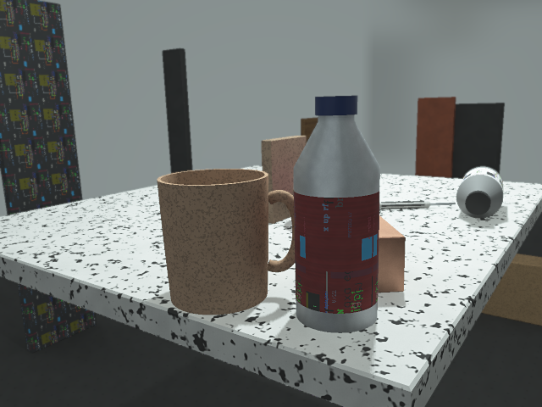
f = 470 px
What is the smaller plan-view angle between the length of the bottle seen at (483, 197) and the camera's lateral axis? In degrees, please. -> 64°.
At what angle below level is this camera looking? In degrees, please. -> 12°.
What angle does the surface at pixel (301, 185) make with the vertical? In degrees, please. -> 0°.
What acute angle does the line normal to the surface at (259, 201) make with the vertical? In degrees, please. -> 89°.
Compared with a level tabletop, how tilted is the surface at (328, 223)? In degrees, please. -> 90°.
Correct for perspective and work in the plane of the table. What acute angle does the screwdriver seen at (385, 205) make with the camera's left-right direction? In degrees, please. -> 1°.
